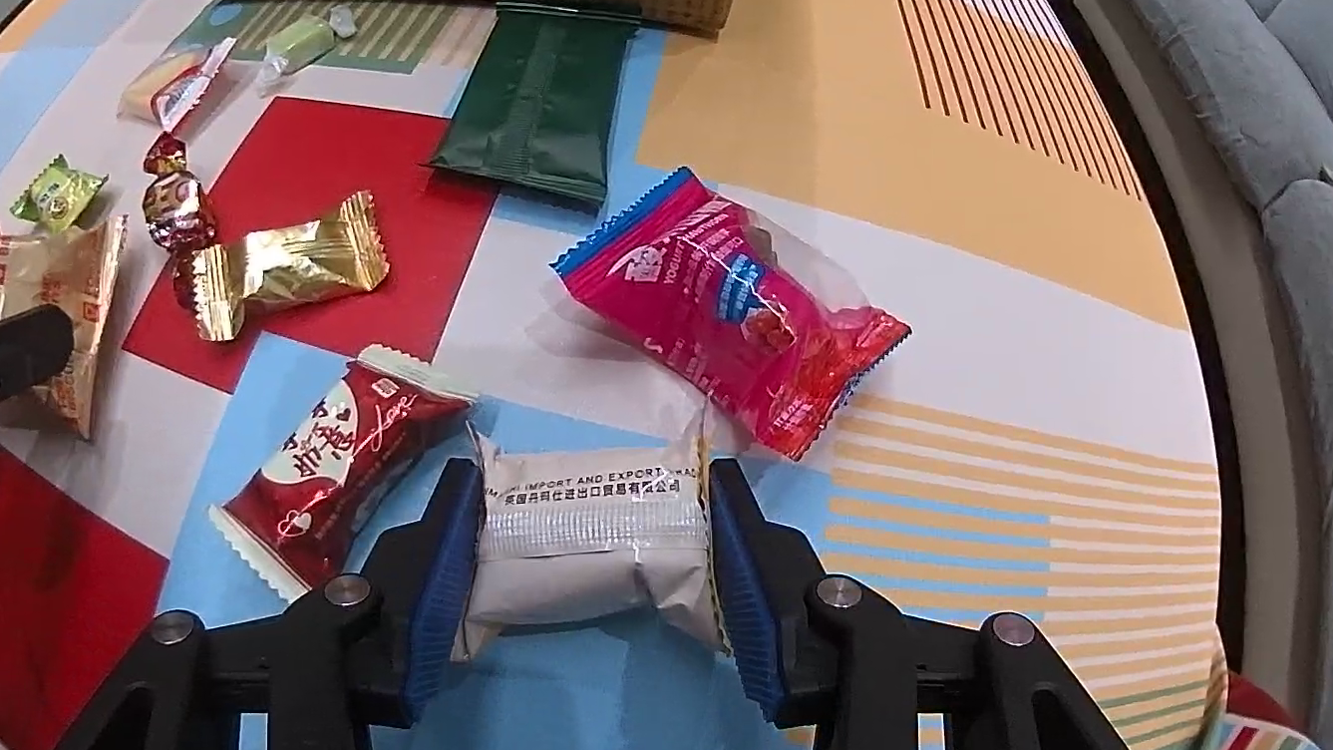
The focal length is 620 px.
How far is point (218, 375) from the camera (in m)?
0.141
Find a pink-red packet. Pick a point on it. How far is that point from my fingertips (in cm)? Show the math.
Where the fingertips would meet: at (596, 477), depth ≈ 12.9 cm
Pink-red packet: at (684, 272), depth ≈ 13.1 cm
Forward = object depth − fingertip depth = 13.1 − 12.9 = 0.2 cm
Right of the fingertips ≈ 1.9 cm
Down from the fingertips ≈ -4.4 cm
Straight-line distance = √(forward² + right² + down²) = √(0.2² + 1.9² + (-4.4)²) = 4.8 cm
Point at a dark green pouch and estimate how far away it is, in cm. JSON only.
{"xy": [534, 115], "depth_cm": 17.7}
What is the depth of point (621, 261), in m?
0.134
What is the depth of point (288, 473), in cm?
11.2
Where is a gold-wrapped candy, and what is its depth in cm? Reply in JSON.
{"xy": [335, 254], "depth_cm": 15.2}
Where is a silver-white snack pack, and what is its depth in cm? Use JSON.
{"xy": [584, 534], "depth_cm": 9.9}
